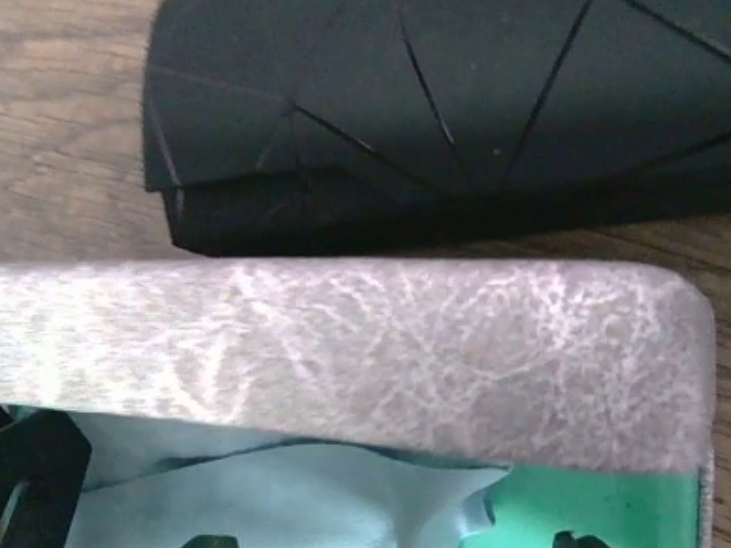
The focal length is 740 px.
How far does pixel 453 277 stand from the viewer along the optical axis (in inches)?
2.48

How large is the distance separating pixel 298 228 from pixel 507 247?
42 millimetres

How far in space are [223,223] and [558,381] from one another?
0.102 meters

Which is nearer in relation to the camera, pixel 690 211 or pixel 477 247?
pixel 690 211

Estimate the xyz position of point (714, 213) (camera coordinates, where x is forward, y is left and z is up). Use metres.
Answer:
(0.128, -0.061, 0.011)

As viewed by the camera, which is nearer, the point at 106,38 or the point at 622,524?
the point at 622,524

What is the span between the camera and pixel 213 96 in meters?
0.142

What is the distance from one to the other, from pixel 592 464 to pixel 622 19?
0.249ft

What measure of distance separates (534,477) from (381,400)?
82 mm

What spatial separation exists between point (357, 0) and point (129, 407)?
84 millimetres

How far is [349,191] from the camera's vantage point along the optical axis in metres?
0.132

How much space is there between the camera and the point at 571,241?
5.63 inches

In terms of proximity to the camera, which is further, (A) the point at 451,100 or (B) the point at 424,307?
(A) the point at 451,100

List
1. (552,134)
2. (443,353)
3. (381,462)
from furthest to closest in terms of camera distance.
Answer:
(381,462) → (552,134) → (443,353)

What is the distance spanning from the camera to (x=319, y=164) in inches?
5.18

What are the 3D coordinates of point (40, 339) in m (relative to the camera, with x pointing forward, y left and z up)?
(0.085, 0.038, -0.008)

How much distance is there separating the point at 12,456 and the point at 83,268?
0.283 ft

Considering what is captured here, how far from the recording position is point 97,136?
0.207 meters

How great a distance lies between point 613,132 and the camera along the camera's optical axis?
11.0 centimetres

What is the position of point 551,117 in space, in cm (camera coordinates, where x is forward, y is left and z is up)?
(11.3, -2.8, 2.4)

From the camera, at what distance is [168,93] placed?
147mm

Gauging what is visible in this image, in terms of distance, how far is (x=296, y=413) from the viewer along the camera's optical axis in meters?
0.070

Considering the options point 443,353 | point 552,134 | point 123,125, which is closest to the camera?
point 443,353
